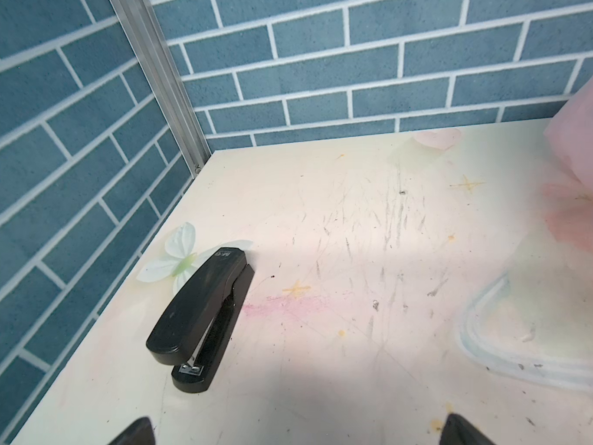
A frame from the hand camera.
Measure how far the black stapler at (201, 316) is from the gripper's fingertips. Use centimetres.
12 cm
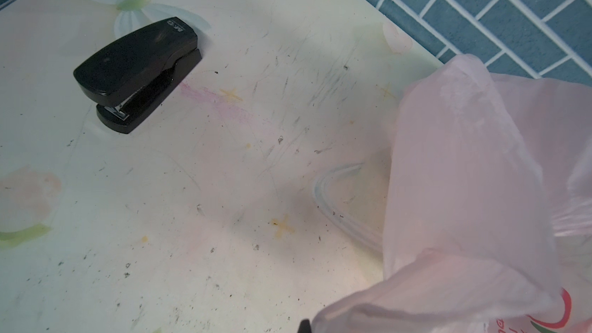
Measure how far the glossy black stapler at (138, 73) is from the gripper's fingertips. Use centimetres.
21 cm
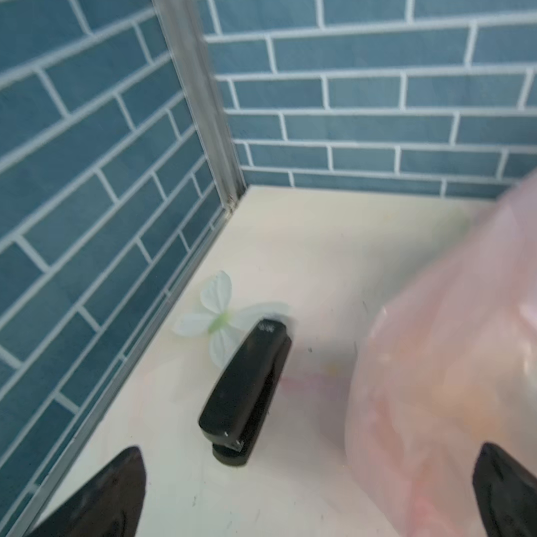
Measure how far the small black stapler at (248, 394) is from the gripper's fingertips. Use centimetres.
16 cm
